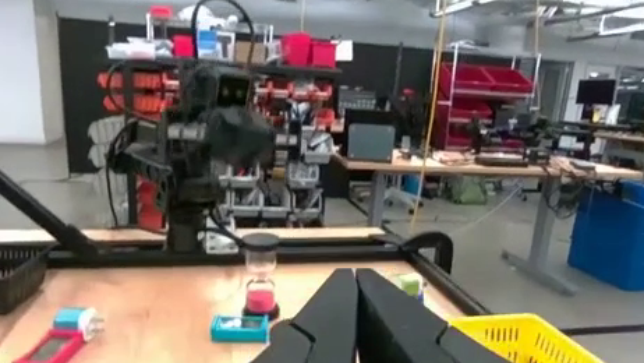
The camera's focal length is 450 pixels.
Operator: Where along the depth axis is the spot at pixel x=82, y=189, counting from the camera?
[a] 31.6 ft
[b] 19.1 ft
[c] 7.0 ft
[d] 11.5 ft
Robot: d
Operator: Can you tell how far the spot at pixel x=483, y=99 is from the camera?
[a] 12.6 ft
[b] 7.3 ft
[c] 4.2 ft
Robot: a
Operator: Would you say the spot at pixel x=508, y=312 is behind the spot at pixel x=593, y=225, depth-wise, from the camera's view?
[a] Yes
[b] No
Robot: b
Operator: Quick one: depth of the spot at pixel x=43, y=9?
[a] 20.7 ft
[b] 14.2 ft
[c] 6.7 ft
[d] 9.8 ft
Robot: b
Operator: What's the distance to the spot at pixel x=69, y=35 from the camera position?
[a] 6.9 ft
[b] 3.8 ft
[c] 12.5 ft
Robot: c
